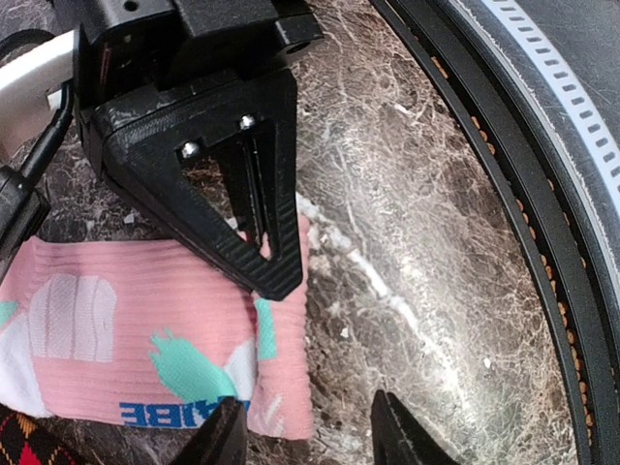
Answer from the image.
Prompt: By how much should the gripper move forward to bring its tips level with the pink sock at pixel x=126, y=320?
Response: Something like 4.0 centimetres.

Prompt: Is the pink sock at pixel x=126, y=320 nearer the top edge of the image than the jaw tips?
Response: Yes.

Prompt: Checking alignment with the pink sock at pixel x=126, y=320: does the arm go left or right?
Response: The answer is left.

